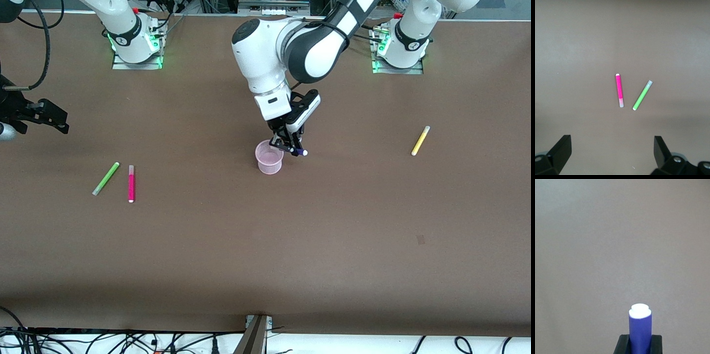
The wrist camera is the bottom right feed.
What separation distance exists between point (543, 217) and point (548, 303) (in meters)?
0.179

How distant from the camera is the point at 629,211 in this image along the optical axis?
18.47 inches

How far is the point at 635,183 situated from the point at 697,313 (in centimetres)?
31.7

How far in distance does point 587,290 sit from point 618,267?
70 millimetres

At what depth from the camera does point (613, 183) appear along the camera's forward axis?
0.501 metres

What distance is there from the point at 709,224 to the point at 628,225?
176 mm

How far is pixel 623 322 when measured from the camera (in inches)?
14.68

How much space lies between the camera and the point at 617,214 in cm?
46.6

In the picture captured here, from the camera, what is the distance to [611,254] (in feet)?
1.400

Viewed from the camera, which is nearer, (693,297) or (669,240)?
(693,297)

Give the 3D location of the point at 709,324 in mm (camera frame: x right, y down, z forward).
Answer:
(153, 102, 368)

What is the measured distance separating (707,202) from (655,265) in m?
0.205

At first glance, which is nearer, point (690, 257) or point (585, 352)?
point (585, 352)

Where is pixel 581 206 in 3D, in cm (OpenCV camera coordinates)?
(-8.5, -12.5, 47.4)

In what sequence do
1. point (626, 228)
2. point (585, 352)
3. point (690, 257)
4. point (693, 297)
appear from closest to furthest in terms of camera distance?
point (585, 352)
point (693, 297)
point (690, 257)
point (626, 228)

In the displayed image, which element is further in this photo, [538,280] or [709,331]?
[538,280]

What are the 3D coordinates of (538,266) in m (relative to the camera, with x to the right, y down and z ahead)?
(-0.149, 0.000, 0.418)

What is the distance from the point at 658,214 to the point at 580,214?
0.541 feet

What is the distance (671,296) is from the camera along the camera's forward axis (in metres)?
0.390

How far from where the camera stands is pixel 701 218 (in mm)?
461

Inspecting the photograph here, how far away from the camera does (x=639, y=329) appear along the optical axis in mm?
144

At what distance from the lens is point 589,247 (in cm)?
43.4

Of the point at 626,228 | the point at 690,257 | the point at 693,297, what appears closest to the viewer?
the point at 693,297
